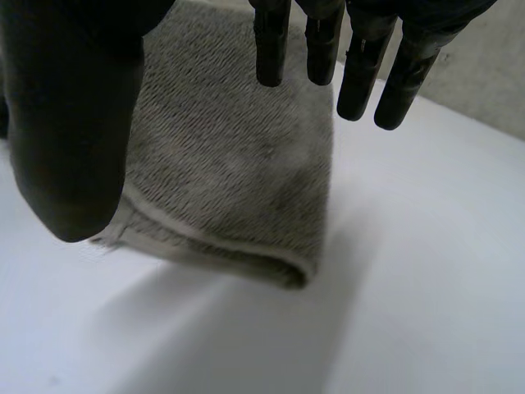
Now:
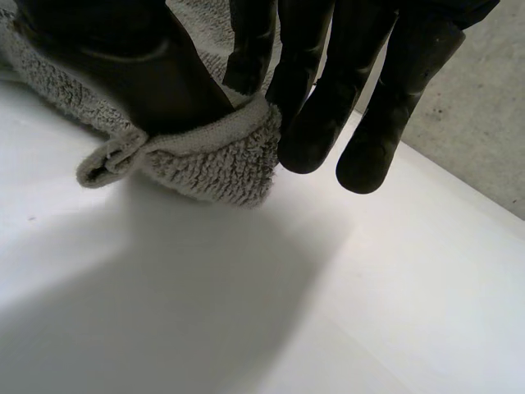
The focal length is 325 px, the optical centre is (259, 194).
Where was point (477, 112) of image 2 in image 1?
[486, 49]
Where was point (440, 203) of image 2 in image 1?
[451, 149]
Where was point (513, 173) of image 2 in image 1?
out of view
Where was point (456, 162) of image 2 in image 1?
[470, 104]
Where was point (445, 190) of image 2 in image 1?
[457, 135]
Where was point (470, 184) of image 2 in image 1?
[488, 123]
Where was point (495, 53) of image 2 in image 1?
out of view
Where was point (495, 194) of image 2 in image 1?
[514, 129]
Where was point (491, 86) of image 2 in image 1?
[497, 20]
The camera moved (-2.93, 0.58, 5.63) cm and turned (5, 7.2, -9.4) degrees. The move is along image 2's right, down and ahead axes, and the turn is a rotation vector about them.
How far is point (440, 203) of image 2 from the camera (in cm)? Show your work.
In image 1: (451, 149)
Lens distortion: small
Corrected for the turn = (451, 149) rotated by (-5, -7.2, 9.4) degrees = (401, 206)
Shift in x = 401 − 440 = -39 px
Pixels from centre = 401 − 259 = 142 px
Depth = (focal length × move right − pixels from centre × move ahead) ÷ shift = (325 × (-2.93) − 142 × 5.63) ÷ (-39) = (-952.25 − 799.46) ÷ (-39) = -1751.71 ÷ (-39) = 44.9 cm
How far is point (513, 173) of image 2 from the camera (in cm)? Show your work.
In image 1: out of view, so can't triangulate
Depth by eye ≈ 53.0 cm
